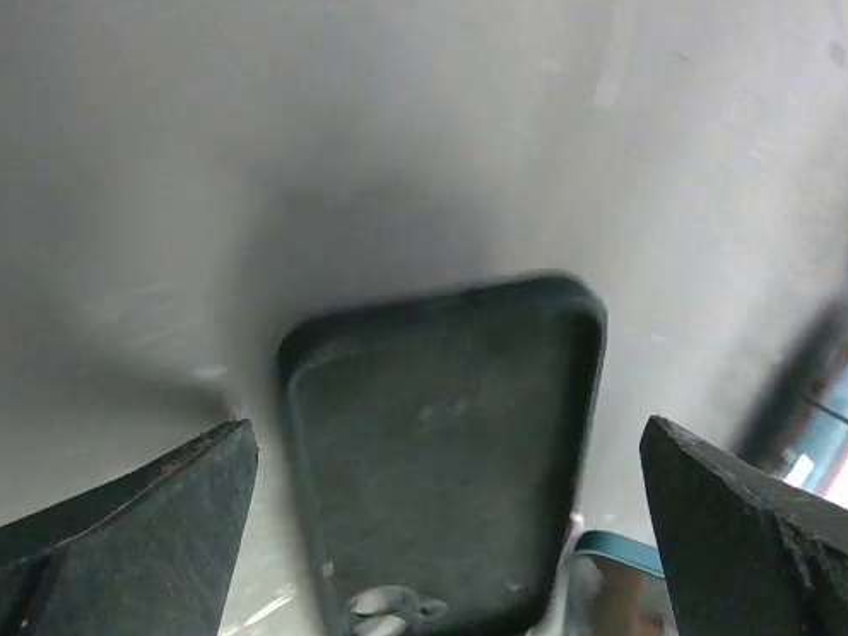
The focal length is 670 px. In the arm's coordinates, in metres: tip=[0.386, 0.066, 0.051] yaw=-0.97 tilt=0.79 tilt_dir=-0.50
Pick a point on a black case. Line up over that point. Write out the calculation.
Black case: at (419, 479)
Where the gripper would land: (373, 386)
Gap right in the picture ≈ 0.012 m
Gap up in the picture ≈ -0.039 m
Picture right, in the arm's axes = (cos(yaw), sin(yaw)) = (cos(-0.97), sin(-0.97)) = (0.565, -0.825)
Picture up, in the arm's axes = (-sin(yaw), cos(yaw)) = (0.825, 0.565)
Move = gap right · picture right + gap up · picture up = 0.012 · (0.565, -0.825) + (-0.039) · (0.825, 0.565) = (-0.025, -0.032) m
Target = tip + move = (0.386, 0.066) + (-0.025, -0.032) = (0.361, 0.034) m
Length of the move = √((-0.025)² + (-0.032)²) = 0.041 m
Already lined up (within 0.02 m)? 0.041 ≥ 0.02, so no
